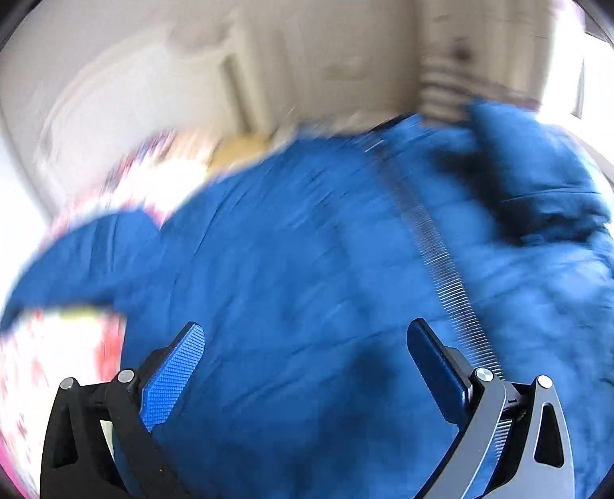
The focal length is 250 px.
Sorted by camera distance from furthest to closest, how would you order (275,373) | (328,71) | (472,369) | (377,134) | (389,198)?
(328,71) → (377,134) → (389,198) → (275,373) → (472,369)

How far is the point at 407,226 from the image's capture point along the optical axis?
192 mm

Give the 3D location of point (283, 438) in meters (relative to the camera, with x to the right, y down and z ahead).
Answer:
(-0.013, 0.101, 0.103)

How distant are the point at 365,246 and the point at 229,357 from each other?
12.7 centimetres

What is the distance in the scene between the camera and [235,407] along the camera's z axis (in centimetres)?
12.0

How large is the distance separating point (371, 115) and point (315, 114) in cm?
22.9

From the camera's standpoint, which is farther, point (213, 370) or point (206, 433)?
point (213, 370)

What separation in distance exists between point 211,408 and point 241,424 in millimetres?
23

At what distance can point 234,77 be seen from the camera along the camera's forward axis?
0.76 metres

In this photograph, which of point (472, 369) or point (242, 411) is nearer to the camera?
point (472, 369)

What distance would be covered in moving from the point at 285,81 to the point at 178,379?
1.03m

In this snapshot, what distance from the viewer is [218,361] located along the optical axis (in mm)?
142

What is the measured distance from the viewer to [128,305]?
0.565ft

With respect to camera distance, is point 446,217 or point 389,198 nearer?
point 446,217

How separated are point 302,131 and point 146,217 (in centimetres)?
73.3

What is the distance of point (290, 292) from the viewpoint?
17.1cm

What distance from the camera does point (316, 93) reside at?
0.86 meters

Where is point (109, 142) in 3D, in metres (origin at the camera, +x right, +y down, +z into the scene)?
(-0.975, -0.540, 0.842)

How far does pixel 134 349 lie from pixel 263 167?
0.849 feet

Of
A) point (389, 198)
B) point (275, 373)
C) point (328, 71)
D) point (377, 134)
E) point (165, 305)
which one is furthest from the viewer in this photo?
point (328, 71)

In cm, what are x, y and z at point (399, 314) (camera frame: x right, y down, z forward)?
(5.8, 4.0, 14.3)

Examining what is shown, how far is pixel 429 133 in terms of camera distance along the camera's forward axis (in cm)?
30.9

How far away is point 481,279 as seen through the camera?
0.467 ft
